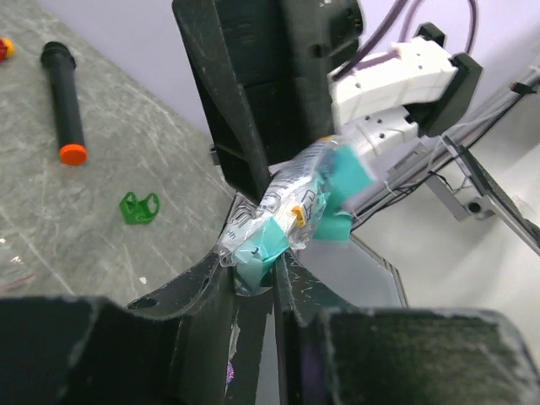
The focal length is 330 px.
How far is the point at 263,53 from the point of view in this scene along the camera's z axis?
16.9 centimetres

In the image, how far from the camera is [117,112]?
0.596 m

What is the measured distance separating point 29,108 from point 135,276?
11.51 inches

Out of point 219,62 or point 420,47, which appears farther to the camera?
point 420,47

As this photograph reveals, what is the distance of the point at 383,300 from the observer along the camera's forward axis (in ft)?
2.750

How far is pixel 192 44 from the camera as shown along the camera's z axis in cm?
15.6

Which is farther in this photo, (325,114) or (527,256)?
(527,256)

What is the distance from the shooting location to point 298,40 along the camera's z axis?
0.161 metres

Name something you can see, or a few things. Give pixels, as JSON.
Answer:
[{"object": "clear packet", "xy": [292, 211]}]

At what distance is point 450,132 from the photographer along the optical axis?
0.680m

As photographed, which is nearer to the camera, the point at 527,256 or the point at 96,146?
the point at 96,146

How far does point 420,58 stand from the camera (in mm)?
367

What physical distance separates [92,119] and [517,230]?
0.828 metres

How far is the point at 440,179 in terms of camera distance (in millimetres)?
790

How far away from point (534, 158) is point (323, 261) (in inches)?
24.06

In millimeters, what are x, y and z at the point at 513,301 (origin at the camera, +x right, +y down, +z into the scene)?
(747, 296, 997)

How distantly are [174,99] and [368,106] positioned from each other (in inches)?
20.58

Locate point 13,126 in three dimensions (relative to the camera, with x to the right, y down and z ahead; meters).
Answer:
(-0.337, -0.103, 0.430)
